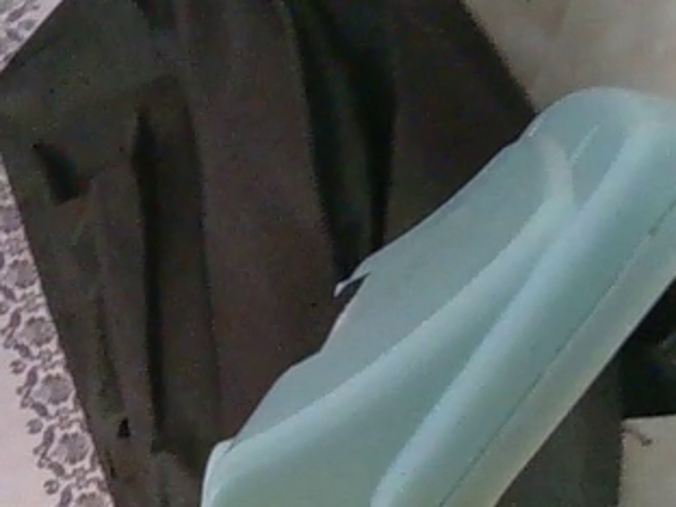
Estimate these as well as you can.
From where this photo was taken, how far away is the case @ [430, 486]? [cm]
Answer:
6.9 cm.
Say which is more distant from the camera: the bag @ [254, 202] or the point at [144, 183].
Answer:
The point at [144, 183].
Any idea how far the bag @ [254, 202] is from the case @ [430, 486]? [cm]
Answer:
19.8 cm.
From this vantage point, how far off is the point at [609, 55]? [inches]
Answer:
10.4 in.
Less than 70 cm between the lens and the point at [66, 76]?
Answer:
Yep.
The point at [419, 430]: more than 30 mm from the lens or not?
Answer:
Yep.
